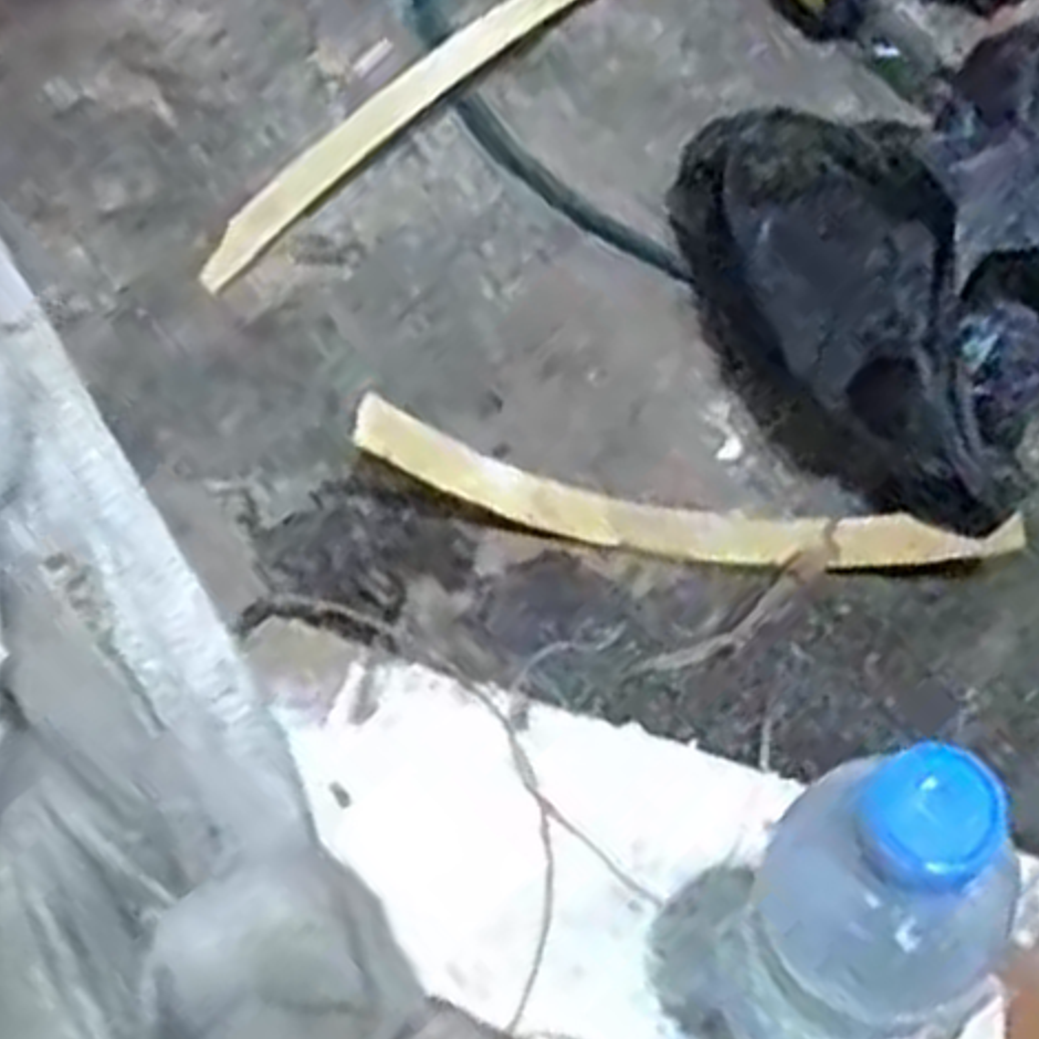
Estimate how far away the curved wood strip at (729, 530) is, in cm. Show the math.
Edges: (351, 424), (1017, 551)
Actual size ≈ 26.7 cm
Apparent size = √((1017 − 351)² + (551 − 424)²) = 678 px
Focal length ≈ 1650 px
Depth = focal length × actual size / apparent size = 1650 × 26.7 / 678 = 65.0 cm
